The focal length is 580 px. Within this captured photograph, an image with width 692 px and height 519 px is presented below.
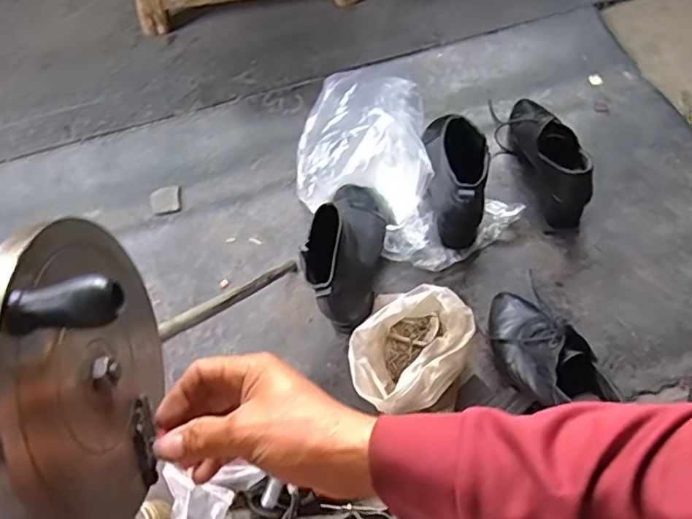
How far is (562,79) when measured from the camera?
89.5 cm

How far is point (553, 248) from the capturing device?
0.791 m

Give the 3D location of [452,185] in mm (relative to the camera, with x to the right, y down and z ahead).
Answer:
(130, -90, 704)

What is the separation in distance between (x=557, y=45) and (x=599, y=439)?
782mm

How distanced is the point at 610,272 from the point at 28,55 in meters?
0.971

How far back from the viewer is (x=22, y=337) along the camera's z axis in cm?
25.2

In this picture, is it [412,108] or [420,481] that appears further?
[412,108]

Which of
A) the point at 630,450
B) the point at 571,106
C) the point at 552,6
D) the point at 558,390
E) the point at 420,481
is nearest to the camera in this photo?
the point at 630,450

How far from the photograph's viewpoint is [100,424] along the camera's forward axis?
31.2 centimetres

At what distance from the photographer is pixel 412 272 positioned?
2.597 ft

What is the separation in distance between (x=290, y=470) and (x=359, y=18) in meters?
0.815

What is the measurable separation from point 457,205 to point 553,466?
1.559ft

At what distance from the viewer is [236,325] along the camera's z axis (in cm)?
77.3

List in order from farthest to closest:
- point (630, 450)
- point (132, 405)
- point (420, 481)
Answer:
point (132, 405) > point (420, 481) > point (630, 450)

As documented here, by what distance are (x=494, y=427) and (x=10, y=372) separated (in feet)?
0.755

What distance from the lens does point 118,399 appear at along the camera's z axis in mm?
335

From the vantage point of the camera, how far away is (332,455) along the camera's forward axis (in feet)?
1.055

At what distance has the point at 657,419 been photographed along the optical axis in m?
0.276

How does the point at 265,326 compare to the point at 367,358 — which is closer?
the point at 367,358

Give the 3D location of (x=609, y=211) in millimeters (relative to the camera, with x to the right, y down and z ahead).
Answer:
(363, -66, 798)

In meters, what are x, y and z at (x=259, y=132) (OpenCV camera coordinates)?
(-0.133, -0.196, 0.894)

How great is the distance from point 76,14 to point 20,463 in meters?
0.957

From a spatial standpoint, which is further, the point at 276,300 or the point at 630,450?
the point at 276,300
